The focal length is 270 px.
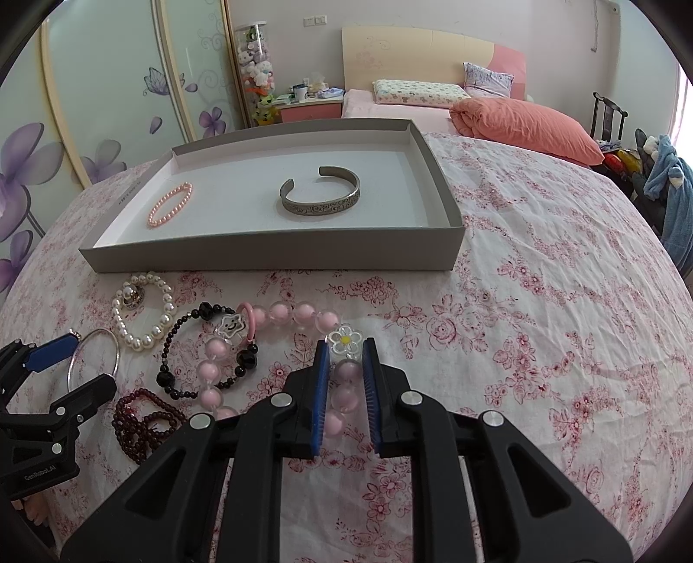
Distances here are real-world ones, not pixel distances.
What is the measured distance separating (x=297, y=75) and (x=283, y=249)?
223.7 cm

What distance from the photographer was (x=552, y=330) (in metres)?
0.12

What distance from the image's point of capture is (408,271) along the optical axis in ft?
0.53

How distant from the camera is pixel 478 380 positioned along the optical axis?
11.4 cm

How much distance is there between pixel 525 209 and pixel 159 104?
64.58 inches

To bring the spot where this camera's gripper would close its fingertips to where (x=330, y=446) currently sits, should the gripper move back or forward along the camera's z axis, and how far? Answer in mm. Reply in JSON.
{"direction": "back", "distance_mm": 29}

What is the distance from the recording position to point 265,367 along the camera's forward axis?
0.415 feet

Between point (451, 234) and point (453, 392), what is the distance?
0.268ft

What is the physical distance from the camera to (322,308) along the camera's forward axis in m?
0.15

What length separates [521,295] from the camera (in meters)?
0.14

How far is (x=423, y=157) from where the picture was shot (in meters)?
0.22

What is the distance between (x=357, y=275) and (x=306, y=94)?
2.02 meters

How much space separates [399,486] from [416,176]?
0.24m

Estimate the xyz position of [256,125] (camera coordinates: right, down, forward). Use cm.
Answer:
(-75.6, -130.3, 188.1)

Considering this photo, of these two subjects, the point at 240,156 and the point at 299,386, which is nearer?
the point at 299,386

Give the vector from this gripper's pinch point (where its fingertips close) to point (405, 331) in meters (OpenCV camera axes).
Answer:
(0.030, -0.010, 0.007)

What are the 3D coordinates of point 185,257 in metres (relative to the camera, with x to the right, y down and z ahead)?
(-0.110, -0.016, 0.159)

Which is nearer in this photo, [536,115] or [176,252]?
[176,252]

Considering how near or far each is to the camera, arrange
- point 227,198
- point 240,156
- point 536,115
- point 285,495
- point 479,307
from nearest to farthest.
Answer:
point 285,495, point 479,307, point 227,198, point 240,156, point 536,115

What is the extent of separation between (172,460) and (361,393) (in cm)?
8.7

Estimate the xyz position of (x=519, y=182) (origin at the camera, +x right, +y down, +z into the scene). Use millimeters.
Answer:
(193, -110, 236)

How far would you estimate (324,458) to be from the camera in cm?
9.7

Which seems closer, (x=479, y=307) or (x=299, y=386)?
(x=299, y=386)

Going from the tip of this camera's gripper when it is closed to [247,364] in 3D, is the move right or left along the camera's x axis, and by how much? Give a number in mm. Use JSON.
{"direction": "left", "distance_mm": 50}

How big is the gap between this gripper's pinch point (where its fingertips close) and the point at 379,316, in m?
0.03

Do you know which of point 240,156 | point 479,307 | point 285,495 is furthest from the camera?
point 240,156

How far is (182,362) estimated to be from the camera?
12.8cm
